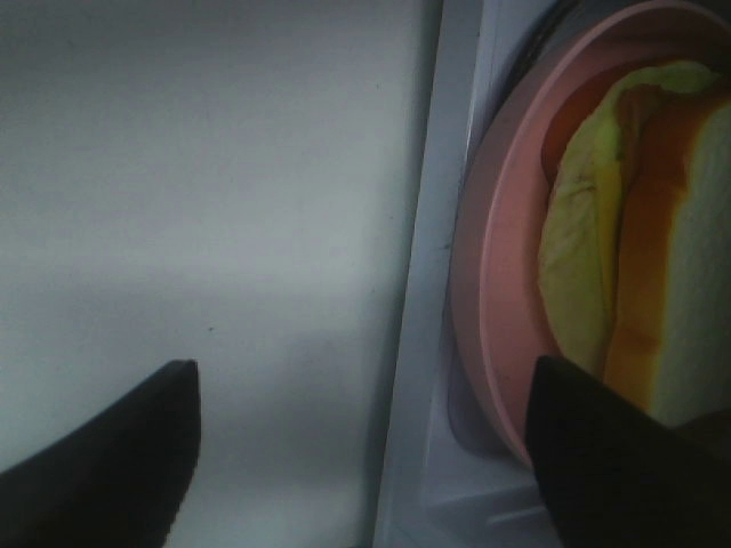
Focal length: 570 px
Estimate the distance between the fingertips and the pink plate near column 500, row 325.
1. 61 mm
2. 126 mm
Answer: 2
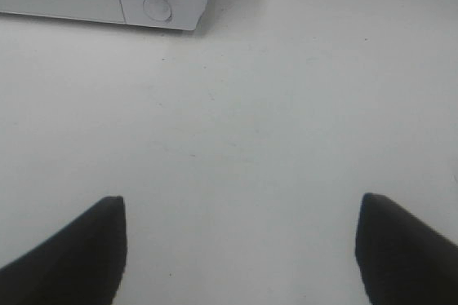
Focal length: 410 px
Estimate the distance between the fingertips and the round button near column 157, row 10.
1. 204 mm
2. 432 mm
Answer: 2
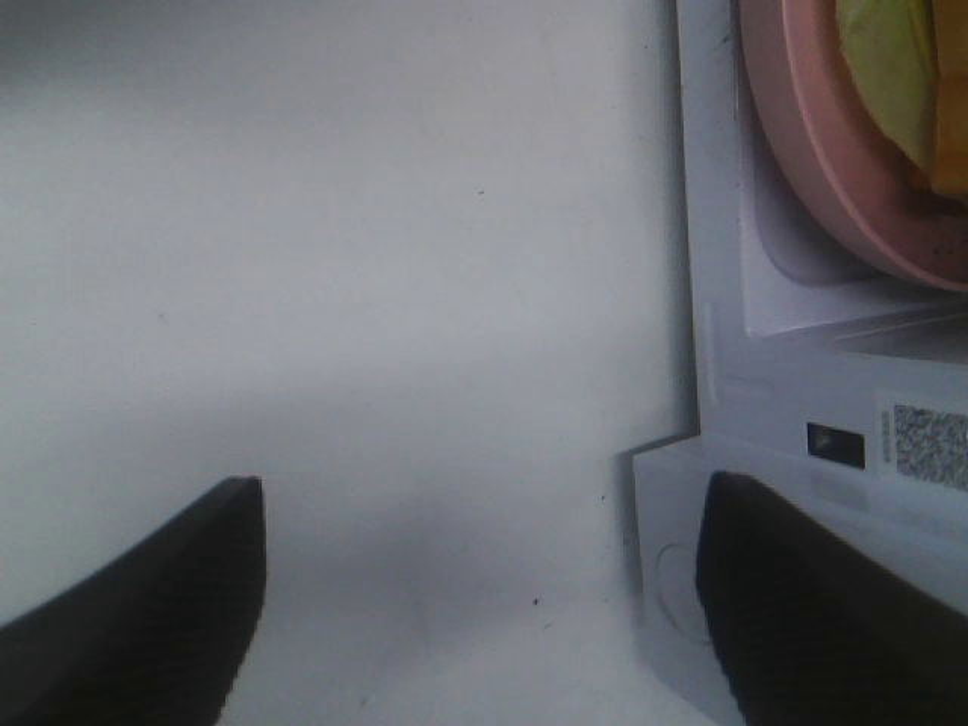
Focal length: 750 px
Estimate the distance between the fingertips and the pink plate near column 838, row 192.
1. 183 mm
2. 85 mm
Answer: 1
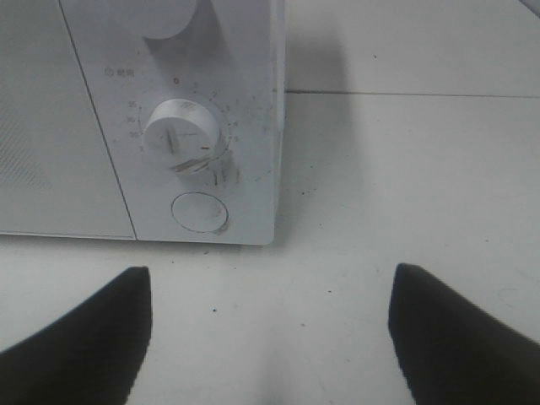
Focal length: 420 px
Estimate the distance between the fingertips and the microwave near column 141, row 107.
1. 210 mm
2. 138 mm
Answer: 2
